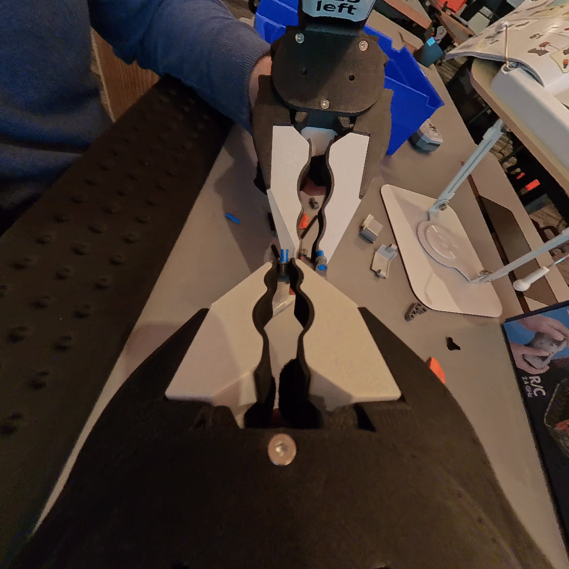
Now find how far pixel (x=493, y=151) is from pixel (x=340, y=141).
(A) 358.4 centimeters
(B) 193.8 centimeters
(A)
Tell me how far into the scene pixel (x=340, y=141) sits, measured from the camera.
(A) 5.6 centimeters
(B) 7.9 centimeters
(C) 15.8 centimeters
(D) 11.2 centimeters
(C)
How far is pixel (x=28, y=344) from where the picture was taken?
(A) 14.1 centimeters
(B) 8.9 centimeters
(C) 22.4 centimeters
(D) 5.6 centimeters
(A)
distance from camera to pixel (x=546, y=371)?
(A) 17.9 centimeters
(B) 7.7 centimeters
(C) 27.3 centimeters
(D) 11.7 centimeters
(C)
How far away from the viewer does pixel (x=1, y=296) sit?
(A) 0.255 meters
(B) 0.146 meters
(B)
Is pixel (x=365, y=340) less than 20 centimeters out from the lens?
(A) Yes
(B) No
(A)
